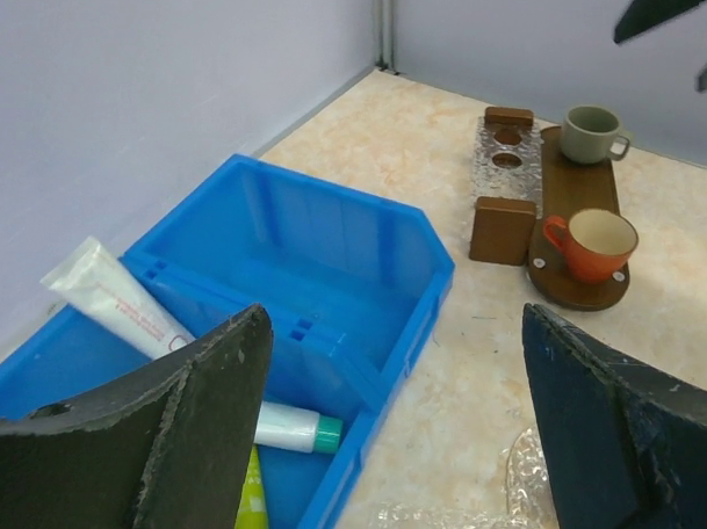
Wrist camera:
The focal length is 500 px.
Input: Is the orange cup positioned to the left or right of the gripper in this frame? Answer in a sentence.
Output: To bring the tool in line with the orange cup, nudge it right.
Input: if the hand moves 30 cm straight ahead, does it still fall short of the pale toothpaste tube at (x=92, y=280)
Write 1 for yes and 0 for no.
Output: 0
Input: Please say if the blue bin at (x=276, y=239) is on the left or right of the tool. Answer in a sentence.
Output: The blue bin lies to the gripper's left.
Input: The pale toothpaste tube at (x=92, y=280) — left of the gripper or not? Write 1 for yes and 0 for no.
Output: 1
Input: find the forward offset of the orange cup from the fingertips along the gripper's pointing direction
Answer in a sentence.
Output: Along the gripper's pointing direction, the orange cup lies ahead of the fingertips by 22.3 cm.
Input: Robot self-check: advance 13 cm in gripper direction; still short of the blue bin? Write 1 for yes and 0 for no.
Output: 1
